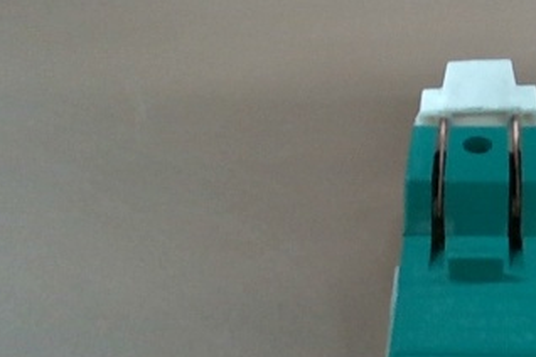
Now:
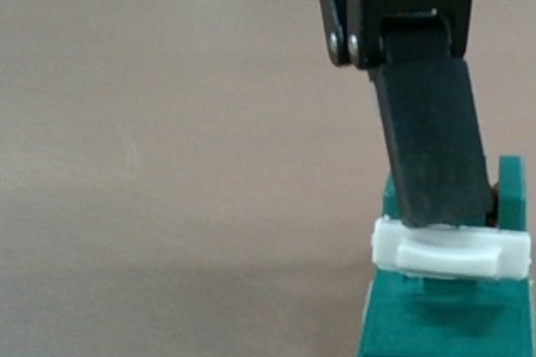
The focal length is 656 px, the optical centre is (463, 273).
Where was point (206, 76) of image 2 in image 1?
[205, 11]
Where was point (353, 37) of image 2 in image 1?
moved
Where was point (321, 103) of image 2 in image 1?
[327, 40]
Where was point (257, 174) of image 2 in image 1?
[268, 128]
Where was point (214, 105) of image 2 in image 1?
[217, 46]
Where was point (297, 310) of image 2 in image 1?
[322, 284]
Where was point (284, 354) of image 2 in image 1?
[312, 332]
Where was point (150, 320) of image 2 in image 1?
[179, 299]
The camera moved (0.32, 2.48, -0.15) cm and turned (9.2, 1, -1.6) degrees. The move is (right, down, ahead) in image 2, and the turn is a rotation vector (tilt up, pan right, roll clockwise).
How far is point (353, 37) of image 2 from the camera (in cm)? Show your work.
Same point in image 1: it moved, so can't triangulate
Depth ~ 16.1 cm
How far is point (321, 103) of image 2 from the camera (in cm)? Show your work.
Same point in image 1: (327, 40)
Lens distortion: small
Corrected for the turn = (327, 40) rotated by (-9.2, -1, 1.6) degrees = (326, 149)
Disparity in y = 149 - 103 = 46 px
Pixels from centre = 149 - 273 = -124 px
Depth = (focal length * move down - pixels from centre * move ahead) / disparity = (656 * 2.48 - (-124) * (-0.15)) / 46 = (1626.88 - 18.6) / 46 = 1608.28 / 46 = 35.0 cm
